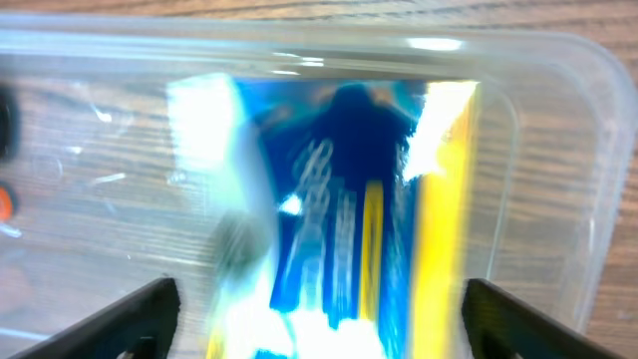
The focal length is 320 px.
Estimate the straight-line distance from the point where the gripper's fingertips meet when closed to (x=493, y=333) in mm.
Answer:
46

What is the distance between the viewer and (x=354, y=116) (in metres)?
0.157

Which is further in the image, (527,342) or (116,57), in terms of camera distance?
(116,57)

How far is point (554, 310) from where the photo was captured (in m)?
0.179

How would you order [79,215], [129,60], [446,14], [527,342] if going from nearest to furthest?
[527,342] < [446,14] < [129,60] < [79,215]

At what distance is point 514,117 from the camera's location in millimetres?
158

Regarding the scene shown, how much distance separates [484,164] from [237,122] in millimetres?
133

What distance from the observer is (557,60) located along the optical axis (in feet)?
0.492

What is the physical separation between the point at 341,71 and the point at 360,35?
19 mm

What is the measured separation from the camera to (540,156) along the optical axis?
0.528ft

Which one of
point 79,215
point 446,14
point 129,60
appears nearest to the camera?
point 446,14

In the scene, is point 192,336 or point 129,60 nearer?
point 129,60

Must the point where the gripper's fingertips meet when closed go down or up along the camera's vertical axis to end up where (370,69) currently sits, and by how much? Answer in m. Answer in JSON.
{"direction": "up", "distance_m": 0.089}

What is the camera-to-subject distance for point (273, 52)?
0.167 metres

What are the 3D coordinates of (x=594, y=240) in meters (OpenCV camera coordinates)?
(0.145, 0.033, 0.167)

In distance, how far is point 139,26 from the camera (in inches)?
6.81

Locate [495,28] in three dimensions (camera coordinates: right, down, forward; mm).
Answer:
(84, -70, 150)

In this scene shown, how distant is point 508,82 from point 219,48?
0.146 m

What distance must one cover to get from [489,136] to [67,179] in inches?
9.80

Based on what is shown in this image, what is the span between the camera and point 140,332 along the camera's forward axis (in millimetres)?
77

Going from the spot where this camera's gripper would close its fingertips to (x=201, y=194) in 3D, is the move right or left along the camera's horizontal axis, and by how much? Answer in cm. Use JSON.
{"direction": "left", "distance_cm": 6.8}

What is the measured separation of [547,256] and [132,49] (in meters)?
0.253

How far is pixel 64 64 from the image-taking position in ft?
0.603

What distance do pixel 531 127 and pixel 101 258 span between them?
267 millimetres

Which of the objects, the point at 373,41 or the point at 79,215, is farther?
the point at 79,215

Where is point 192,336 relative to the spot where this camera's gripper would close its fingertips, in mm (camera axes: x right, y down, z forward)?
(-83, 73, 123)

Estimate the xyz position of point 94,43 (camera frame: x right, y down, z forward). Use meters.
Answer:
(-0.124, -0.075, 0.179)
